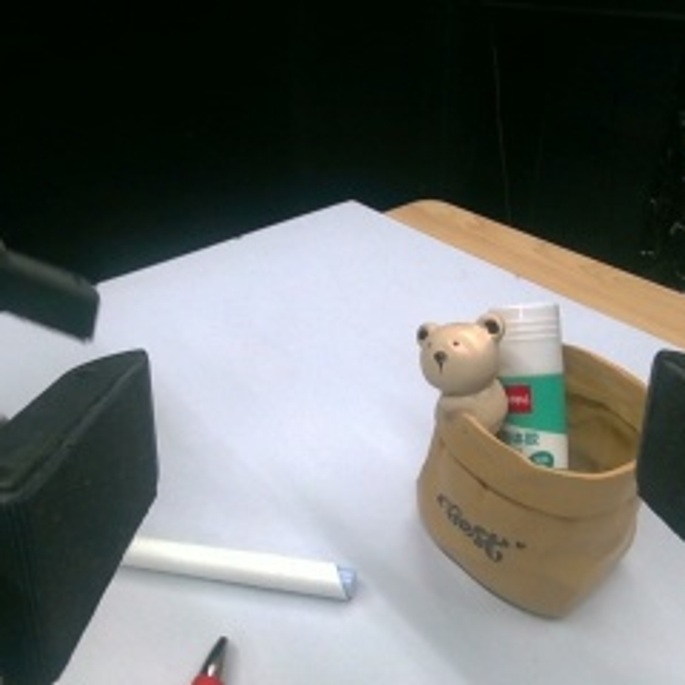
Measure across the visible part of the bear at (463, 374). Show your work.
Real size ≈ 2.5 cm
Edges: (425, 376), (499, 373)
Apparent size = √((499 - 425)² + (376 - 373)²) = 74 px
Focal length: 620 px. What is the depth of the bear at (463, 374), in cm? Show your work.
Distance = focal length · real size / apparent size = 620 · 2.5 / 74 = 20.9 cm
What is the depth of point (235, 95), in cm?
116.2
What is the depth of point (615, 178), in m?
1.410
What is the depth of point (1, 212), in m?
0.988
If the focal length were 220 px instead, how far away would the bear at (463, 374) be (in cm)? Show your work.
Distance = focal length · real size / apparent size = 220 · 2.5 / 74 = 7.4 cm
